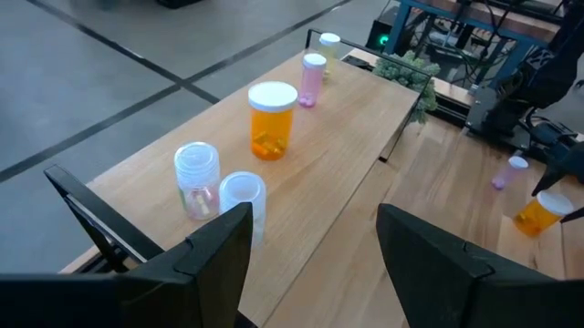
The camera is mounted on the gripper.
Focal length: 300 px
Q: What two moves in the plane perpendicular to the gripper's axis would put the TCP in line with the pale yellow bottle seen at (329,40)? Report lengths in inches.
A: right 1.4, then up 3.2
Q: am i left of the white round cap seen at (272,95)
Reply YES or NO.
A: NO
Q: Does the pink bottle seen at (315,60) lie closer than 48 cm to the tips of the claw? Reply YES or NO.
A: YES
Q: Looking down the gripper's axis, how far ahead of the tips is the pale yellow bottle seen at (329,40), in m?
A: 0.334
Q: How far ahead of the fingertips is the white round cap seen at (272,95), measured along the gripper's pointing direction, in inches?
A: 7.1
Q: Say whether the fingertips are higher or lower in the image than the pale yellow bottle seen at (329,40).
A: lower
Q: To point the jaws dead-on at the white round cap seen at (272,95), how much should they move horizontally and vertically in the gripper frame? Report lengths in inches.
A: left 1.2, then up 1.0
